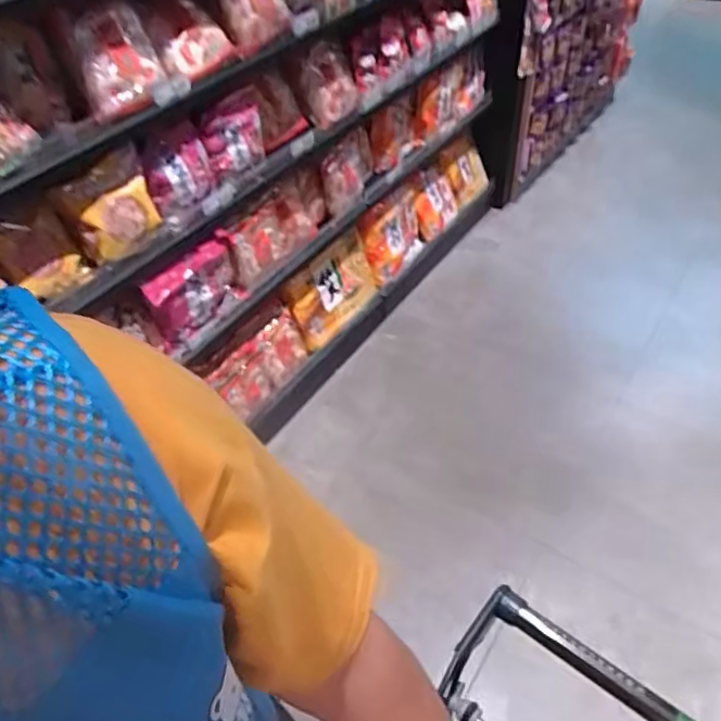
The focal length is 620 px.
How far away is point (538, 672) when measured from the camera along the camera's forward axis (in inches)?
58.35

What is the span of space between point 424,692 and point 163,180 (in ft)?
4.008

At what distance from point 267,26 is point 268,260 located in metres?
0.586

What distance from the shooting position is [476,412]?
84.46 inches

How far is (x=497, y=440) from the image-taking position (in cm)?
209.8

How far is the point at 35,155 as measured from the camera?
1.189m

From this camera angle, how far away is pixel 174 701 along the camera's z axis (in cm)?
25.2

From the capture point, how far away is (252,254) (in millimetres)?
1712

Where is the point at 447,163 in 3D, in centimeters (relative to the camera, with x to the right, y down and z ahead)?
(35.6, -80.2, 254.2)

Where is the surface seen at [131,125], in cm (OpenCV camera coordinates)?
(-47.0, -48.3, 128.3)

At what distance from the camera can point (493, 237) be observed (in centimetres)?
268.2

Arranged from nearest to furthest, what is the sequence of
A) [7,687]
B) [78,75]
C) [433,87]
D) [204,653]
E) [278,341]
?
1. [7,687]
2. [204,653]
3. [78,75]
4. [278,341]
5. [433,87]

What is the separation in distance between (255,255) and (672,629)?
141.9 centimetres

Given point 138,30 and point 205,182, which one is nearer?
point 138,30

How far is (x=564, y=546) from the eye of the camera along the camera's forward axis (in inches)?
66.55

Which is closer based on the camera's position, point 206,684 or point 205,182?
point 206,684

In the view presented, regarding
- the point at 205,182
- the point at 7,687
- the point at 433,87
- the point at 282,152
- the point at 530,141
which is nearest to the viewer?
the point at 7,687

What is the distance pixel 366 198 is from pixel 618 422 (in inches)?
43.81

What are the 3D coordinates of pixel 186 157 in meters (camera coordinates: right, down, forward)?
(-0.400, -0.464, 1.432)

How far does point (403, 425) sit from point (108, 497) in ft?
6.543

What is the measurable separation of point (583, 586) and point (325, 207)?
1311 millimetres

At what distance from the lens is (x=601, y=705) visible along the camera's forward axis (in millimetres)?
1422
